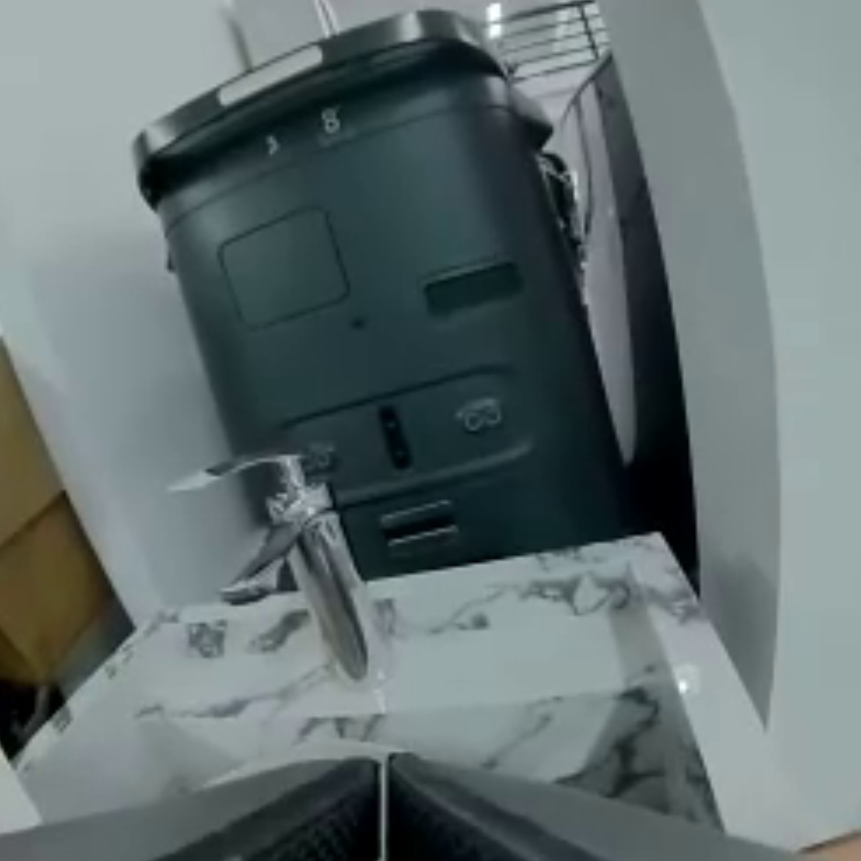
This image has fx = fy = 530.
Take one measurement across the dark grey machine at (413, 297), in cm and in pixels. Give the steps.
Real size ≈ 53.3 cm
Opposite edges: (201, 345), (574, 262)
Apparent size = √((574 − 201)² + (345 − 262)²) = 382 px
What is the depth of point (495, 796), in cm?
8.6
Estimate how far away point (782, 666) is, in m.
0.372
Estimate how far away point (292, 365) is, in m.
0.704
